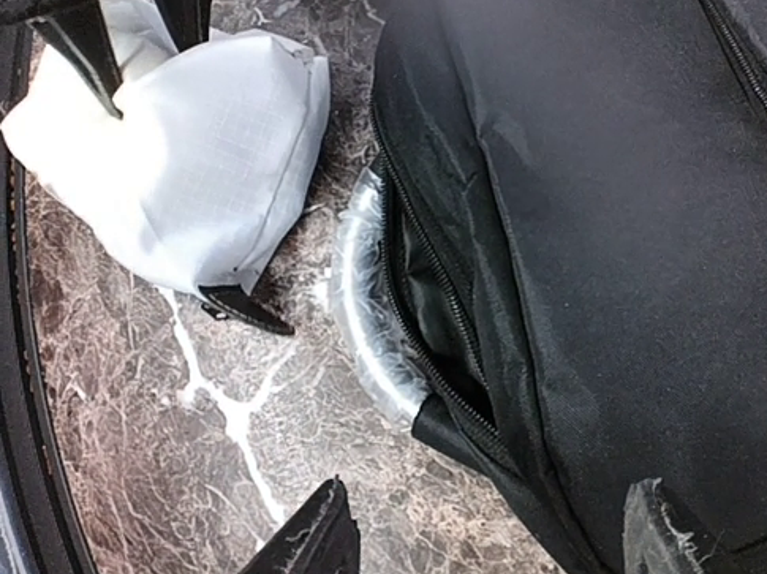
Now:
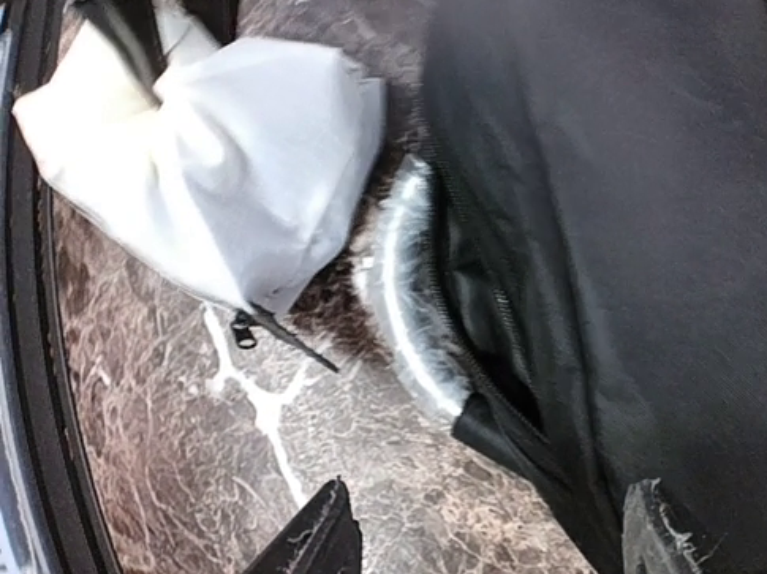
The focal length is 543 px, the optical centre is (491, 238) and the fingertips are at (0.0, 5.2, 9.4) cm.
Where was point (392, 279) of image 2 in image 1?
[351, 287]
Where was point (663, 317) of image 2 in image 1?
[604, 311]
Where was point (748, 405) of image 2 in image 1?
[691, 393]
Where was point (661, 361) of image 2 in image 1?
[603, 353]
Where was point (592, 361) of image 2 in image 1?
[537, 355]
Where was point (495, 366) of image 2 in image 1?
[451, 367]
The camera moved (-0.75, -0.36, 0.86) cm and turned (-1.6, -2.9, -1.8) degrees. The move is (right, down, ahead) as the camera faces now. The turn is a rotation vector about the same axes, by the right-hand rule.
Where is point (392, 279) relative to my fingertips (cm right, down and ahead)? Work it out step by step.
Same point in image 1: (351, 287)
Lens distortion: too large to triangulate
Estimated depth ≈ 19.8 cm
Right of the camera = (x - centre x) × depth / focal length = (392 - 491) × 19.8 / 543 = -3.6 cm
Down from the camera = (y - centre y) × depth / focal length = (279 - 238) × 19.8 / 543 = 1.5 cm
Offset = (right, down, depth) - fingertips = (-3.6, 1.5, 19.8) - (0.0, 5.2, 9.4) = (-3.6, -3.7, 10.4) cm
Would the fingertips close on that exact spot? no
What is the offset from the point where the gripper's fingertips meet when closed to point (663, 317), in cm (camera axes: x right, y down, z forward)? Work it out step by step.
Same point in image 1: (604, 311)
Lens distortion: too large to triangulate
Estimated depth ≈ 13.9 cm
Right of the camera ≈ 4.6 cm
Down from the camera ≈ 2.1 cm
Offset = (right, down, depth) - fingertips = (4.6, 2.1, 13.9) - (0.0, 5.2, 9.4) = (4.6, -3.1, 4.5) cm
Would the fingertips close on that exact spot? no
